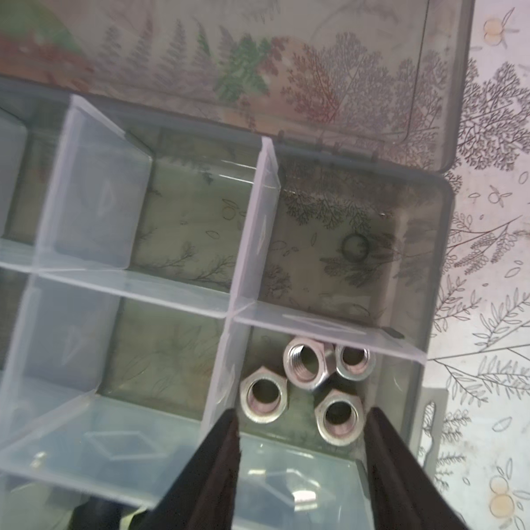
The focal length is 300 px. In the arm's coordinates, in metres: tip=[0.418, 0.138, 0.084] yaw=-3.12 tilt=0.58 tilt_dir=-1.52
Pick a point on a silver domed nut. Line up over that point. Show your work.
Silver domed nut: at (264, 398)
Where the gripper would land: (301, 379)
Offset right in the image ≈ -0.019 m
Offset up in the image ≈ -0.013 m
Image right, in the arm's axes = (cos(yaw), sin(yaw)) = (cos(-3.12), sin(-3.12)) = (-1.000, -0.022)
Image up, in the arm's axes = (-sin(yaw), cos(yaw)) = (0.022, -1.000)
Move = offset right × image right + offset up × image up = -0.019 × (-1.000, -0.022) + (-0.013) × (0.022, -1.000) = (0.019, 0.013) m
Goal = tip + move = (0.418, 0.138) + (0.019, 0.013) = (0.437, 0.151) m
Length of the move = √(0.019² + 0.013²) = 0.023 m
Lined up to begin with (within 0.02 m)? 0.023 ≥ 0.02, so no
